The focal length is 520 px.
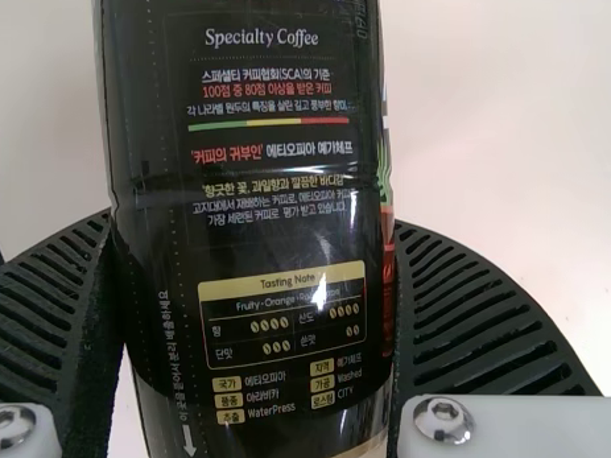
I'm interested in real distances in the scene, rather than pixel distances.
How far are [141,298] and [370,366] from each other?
4.5 centimetres

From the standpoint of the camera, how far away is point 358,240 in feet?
0.32

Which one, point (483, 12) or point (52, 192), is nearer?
point (52, 192)

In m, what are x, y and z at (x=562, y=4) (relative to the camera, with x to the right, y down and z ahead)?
(0.124, -0.108, 0.251)

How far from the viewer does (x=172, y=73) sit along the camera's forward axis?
0.09 m

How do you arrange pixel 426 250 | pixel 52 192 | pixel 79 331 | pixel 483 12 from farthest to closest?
pixel 483 12, pixel 52 192, pixel 426 250, pixel 79 331

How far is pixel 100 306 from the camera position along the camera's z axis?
0.313ft

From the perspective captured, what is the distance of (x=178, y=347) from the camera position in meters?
0.09

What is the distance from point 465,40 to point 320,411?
20.0 centimetres

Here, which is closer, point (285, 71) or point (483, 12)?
point (285, 71)

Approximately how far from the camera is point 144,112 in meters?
0.09

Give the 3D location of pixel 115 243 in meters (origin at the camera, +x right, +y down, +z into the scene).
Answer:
(-0.038, 0.003, 0.102)

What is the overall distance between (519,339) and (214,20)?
7.3 cm

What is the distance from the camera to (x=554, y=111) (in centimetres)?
24.2

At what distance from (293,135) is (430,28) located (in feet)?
0.57

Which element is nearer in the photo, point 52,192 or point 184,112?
point 184,112

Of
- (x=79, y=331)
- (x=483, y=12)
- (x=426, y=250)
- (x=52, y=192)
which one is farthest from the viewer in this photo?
(x=483, y=12)

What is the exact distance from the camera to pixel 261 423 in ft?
0.30

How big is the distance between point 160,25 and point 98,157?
12.6cm

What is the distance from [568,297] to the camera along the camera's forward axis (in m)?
0.23

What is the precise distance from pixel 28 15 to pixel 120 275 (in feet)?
0.52

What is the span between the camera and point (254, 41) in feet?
0.29

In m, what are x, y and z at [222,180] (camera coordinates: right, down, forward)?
(-0.014, -0.008, 0.089)
